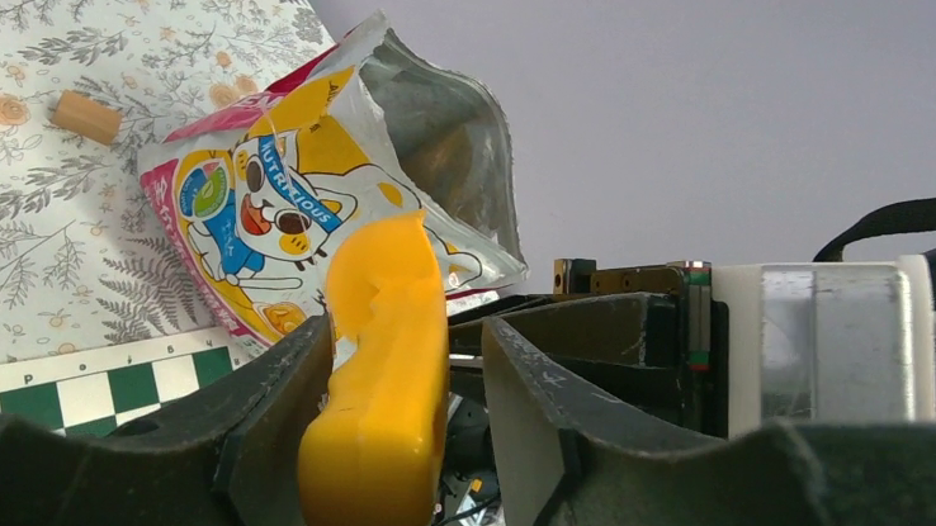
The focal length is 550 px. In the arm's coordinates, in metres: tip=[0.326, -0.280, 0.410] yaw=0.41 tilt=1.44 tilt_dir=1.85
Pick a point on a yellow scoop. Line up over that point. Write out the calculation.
Yellow scoop: pixel (372, 450)
Going straight down, the gripper lands at: (405, 325)
Error right in the image: about -0.035 m
Error up in the image: about -0.040 m
Image right, in the arm's axes = (cos(yaw), sin(yaw)) = (cos(0.41), sin(0.41)) = (0.917, 0.399)
Image up, in the arm's axes = (-sin(yaw), cos(yaw)) = (-0.399, 0.917)
Move = error right * image right + error up * image up = -0.035 * (0.917, 0.399) + (-0.040) * (-0.399, 0.917) = (-0.016, -0.051) m
Goal = tip + move = (0.326, -0.280) + (-0.016, -0.051) = (0.310, -0.331) m
Distance to move = sqrt((-0.016)^2 + (-0.051)^2) = 0.053 m
Lined up to begin with (within 0.02 m)? 0.053 >= 0.02, so no
